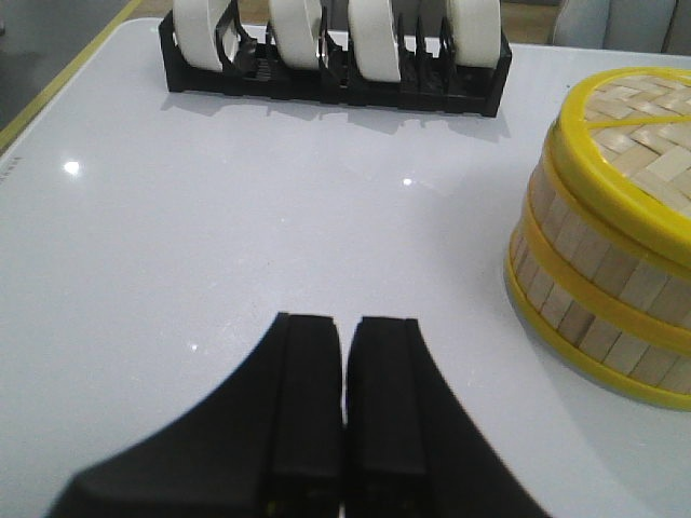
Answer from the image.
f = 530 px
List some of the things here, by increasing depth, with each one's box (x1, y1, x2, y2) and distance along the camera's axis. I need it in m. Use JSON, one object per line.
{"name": "yellow bamboo steamer basket", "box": [506, 68, 691, 410], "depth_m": 0.334}
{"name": "white plate", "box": [0, 19, 691, 518], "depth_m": 0.468}
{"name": "black dish rack", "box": [159, 0, 512, 118], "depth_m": 0.668}

